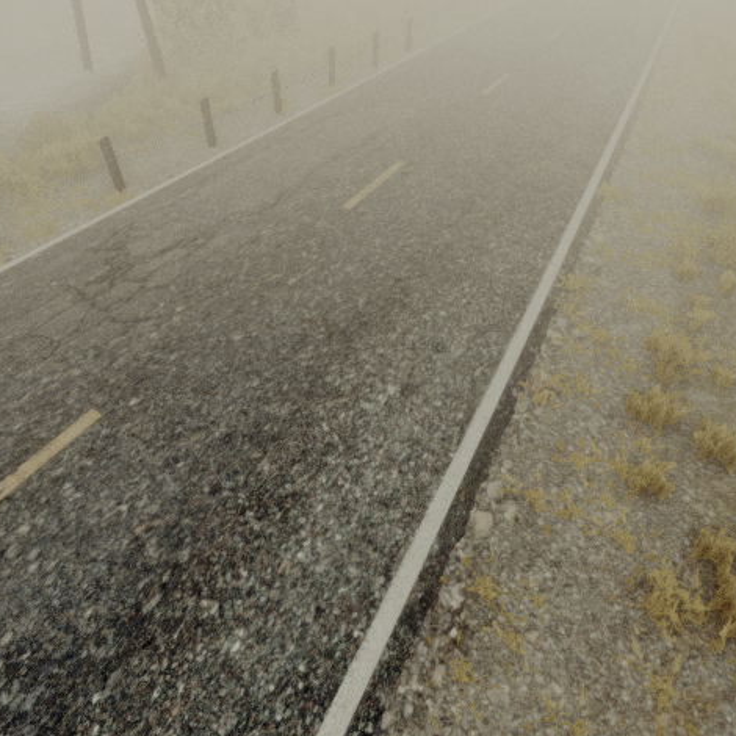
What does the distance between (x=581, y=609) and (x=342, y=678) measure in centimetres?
208

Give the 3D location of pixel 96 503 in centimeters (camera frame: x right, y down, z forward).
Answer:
(-249, 122, 478)

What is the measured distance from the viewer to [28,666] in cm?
391

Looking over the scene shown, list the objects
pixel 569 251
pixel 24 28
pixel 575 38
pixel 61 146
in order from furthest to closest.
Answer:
1. pixel 24 28
2. pixel 575 38
3. pixel 61 146
4. pixel 569 251

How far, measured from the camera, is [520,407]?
5891 mm

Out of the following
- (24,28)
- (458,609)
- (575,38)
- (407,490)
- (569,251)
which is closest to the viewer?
(458,609)

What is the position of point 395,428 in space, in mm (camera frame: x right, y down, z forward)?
(300, 628, 5458)

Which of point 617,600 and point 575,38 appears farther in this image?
point 575,38

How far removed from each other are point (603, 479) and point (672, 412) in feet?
3.97

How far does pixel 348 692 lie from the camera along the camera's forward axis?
390 cm

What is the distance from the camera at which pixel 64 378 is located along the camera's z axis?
5837 mm

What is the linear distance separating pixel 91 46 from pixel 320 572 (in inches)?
881

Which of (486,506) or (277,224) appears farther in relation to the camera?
(277,224)

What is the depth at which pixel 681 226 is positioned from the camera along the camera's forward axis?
882 cm

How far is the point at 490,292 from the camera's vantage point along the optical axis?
23.4 feet

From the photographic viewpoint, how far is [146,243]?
7872 millimetres

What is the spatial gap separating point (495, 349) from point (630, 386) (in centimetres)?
168

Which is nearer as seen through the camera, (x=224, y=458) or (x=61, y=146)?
(x=224, y=458)

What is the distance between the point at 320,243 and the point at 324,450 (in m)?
3.83

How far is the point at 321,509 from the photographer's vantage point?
15.8 feet

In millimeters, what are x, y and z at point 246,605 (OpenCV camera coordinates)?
(-972, 1889, 4240)

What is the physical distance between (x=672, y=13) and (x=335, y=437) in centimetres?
2832

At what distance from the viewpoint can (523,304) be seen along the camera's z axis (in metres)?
6.98
